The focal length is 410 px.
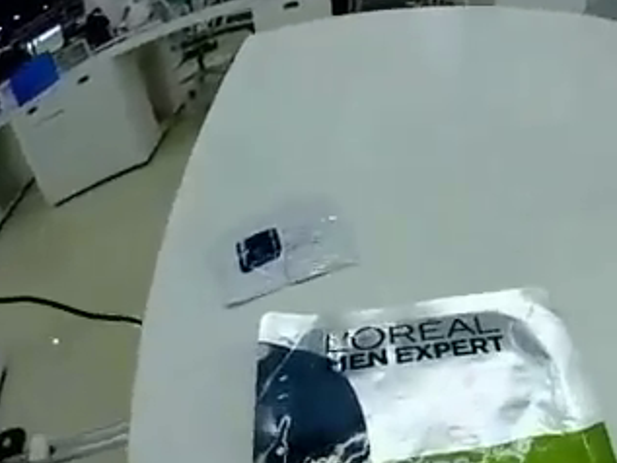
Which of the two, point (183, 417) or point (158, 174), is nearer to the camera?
point (183, 417)

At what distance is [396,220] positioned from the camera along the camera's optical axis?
20.2 cm

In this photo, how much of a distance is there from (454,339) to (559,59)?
45.8 cm

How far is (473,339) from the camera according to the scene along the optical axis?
0.445 ft

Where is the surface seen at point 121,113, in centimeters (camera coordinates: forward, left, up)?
(213.2, 109.5, 71.5)

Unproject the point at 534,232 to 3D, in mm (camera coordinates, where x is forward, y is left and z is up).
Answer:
(176, -106, 3)

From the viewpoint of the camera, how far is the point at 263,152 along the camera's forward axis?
0.299 m

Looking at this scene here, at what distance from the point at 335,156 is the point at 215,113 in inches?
7.74

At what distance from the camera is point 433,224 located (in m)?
0.193

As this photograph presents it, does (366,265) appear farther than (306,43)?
No

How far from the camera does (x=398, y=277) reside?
171mm

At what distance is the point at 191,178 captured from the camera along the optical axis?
0.975ft

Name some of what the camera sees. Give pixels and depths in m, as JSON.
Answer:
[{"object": "white desk", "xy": [563, 191], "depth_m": 0.198}]

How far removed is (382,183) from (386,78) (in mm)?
204

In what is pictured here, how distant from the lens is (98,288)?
151.5 cm

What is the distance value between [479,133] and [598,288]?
0.154 meters

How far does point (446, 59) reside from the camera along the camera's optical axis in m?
0.426

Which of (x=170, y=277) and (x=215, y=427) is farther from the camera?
(x=170, y=277)
